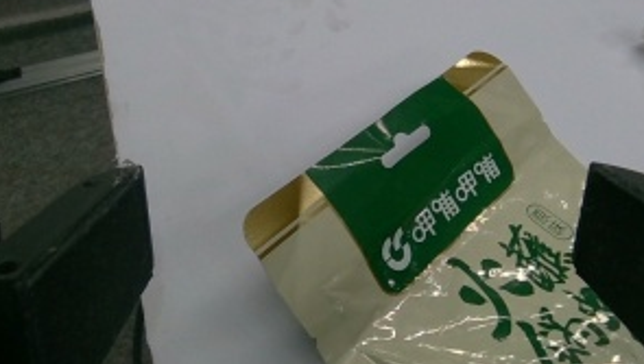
Prompt: please estimate depth for the spot at (x=3, y=164)
(Unit: metres)
Response: 0.976

Prompt: what depth is the spot at (x=12, y=142) at
(Unit: metres)
Response: 1.012

Prompt: The spot at (x=365, y=356) — depth? (Unit: metres)
Response: 0.147

Prompt: i need the depth for the spot at (x=306, y=345)
(Unit: metres)
Response: 0.150

Prompt: What depth would a depth sensor at the camera report for the spot at (x=638, y=107)? (Unit: metres)
Response: 0.217

Prompt: Tell me the distance from the camera to the spot at (x=68, y=110). (Unit: metres)
Response: 1.074

Prompt: Please determine how far apart the spot at (x=12, y=142) and the spot at (x=306, y=345) are. (Unit: metres)
Response: 1.103

Prompt: How far does the camera sit from the spot at (x=31, y=155)? (Unit: metres)
Response: 0.990

